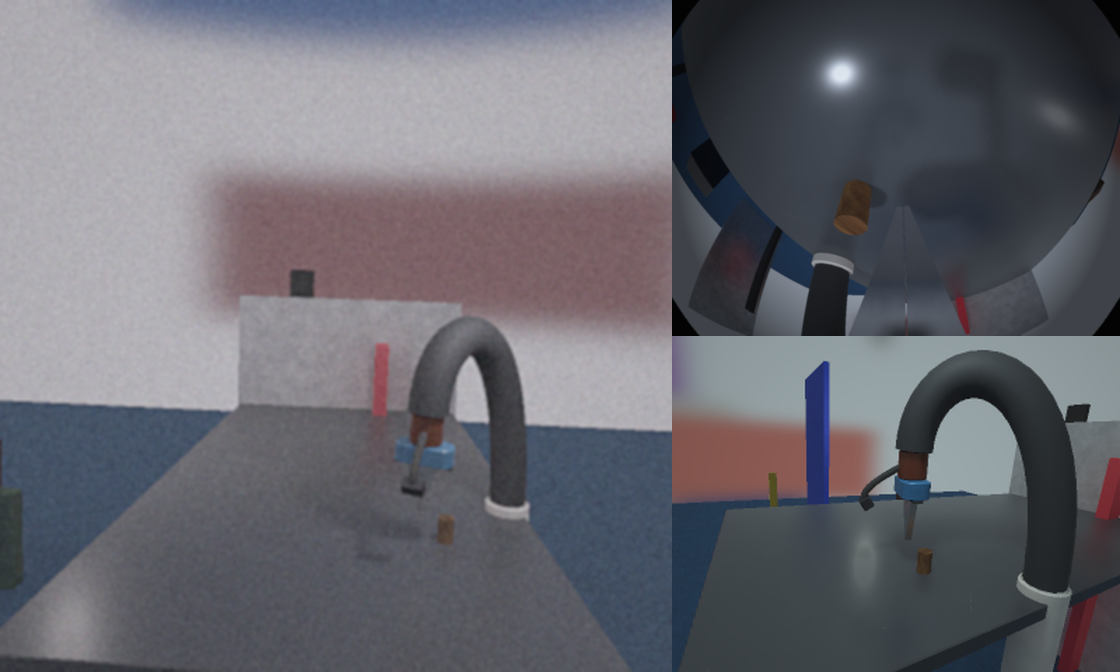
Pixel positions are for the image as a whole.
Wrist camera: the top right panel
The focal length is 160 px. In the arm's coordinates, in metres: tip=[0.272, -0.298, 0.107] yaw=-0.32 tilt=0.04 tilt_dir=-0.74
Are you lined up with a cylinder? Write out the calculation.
Cylinder: pixel (854, 207)
Spot straight below the gripper: (899, 168)
Error right in the picture: about -0.040 m
Error up in the picture: about -0.012 m
Picture right, in the arm's axes = (cos(yaw), sin(yaw)) = (cos(-0.32), sin(-0.32)) = (0.949, -0.315)
Picture up, in the arm's axes = (-sin(yaw), cos(yaw)) = (0.315, 0.949)
Move = error right * picture right + error up * picture up = -0.040 * (0.949, -0.315) + (-0.012) * (0.315, 0.949) = (-0.042, 0.001) m
Target = tip + move = (0.272, -0.298) + (-0.042, 0.001) = (0.230, -0.297) m
Distance to move = sqrt((-0.042)^2 + 0.001^2) = 0.042 m
Lined up (within 0.02 m)? 0.042 >= 0.02, so no
